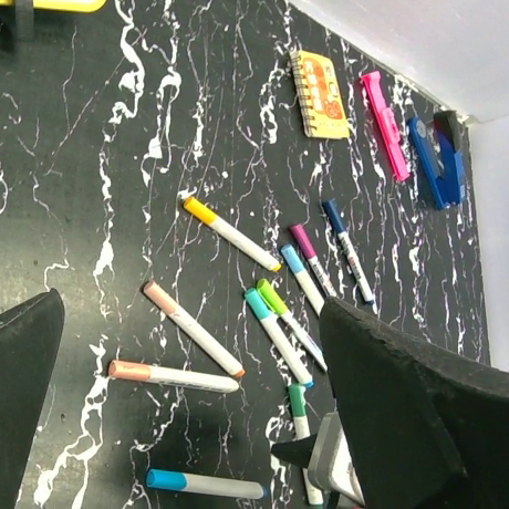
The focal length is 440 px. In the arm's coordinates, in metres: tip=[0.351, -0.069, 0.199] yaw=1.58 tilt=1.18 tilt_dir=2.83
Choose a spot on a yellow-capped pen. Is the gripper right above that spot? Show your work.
Yellow-capped pen: at (195, 207)
Where the gripper would land: (23, 316)
Gap right in the image: about 0.137 m
Gap up in the image: about 0.101 m
Image right, in the arm's axes = (cos(yaw), sin(yaw)) = (cos(1.58), sin(1.58)) = (-0.009, 1.000)
Image up, in the arm's axes = (-sin(yaw), cos(yaw)) = (-1.000, -0.009)
Move = gap right * image right + gap up * image up = 0.137 * (-0.009, 1.000) + 0.101 * (-1.000, -0.009) = (-0.102, 0.136) m
Target = tip + move = (0.351, -0.069) + (-0.102, 0.136) = (0.249, 0.067) m
Length of the move = sqrt((-0.102)^2 + 0.136^2) = 0.170 m
Lined up (within 0.02 m)? 0.170 >= 0.02, so no
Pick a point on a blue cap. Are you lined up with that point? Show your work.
Blue cap: at (288, 251)
Where the gripper would land: (23, 316)
Gap right in the image: about 0.258 m
Gap up in the image: about 0.076 m
Image right, in the arm's axes = (cos(yaw), sin(yaw)) = (cos(1.58), sin(1.58)) = (-0.009, 1.000)
Image up, in the arm's axes = (-sin(yaw), cos(yaw)) = (-1.000, -0.009)
Move = gap right * image right + gap up * image up = 0.258 * (-0.009, 1.000) + 0.076 * (-1.000, -0.009) = (-0.078, 0.257) m
Target = tip + move = (0.351, -0.069) + (-0.078, 0.257) = (0.273, 0.188) m
Length of the move = sqrt((-0.078)^2 + 0.257^2) = 0.269 m
Lined up (within 0.02 m)? 0.269 >= 0.02, so no
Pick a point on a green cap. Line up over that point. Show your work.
Green cap: at (266, 290)
Where the gripper would land: (23, 316)
Gap right in the image: about 0.223 m
Gap up in the image: about 0.033 m
Image right, in the arm's axes = (cos(yaw), sin(yaw)) = (cos(1.58), sin(1.58)) = (-0.009, 1.000)
Image up, in the arm's axes = (-sin(yaw), cos(yaw)) = (-1.000, -0.009)
Move = gap right * image right + gap up * image up = 0.223 * (-0.009, 1.000) + 0.033 * (-1.000, -0.009) = (-0.035, 0.223) m
Target = tip + move = (0.351, -0.069) + (-0.035, 0.223) = (0.316, 0.154) m
Length of the move = sqrt((-0.035)^2 + 0.223^2) = 0.226 m
Lined up before the move (within 0.02 m)? 0.226 >= 0.02, so no
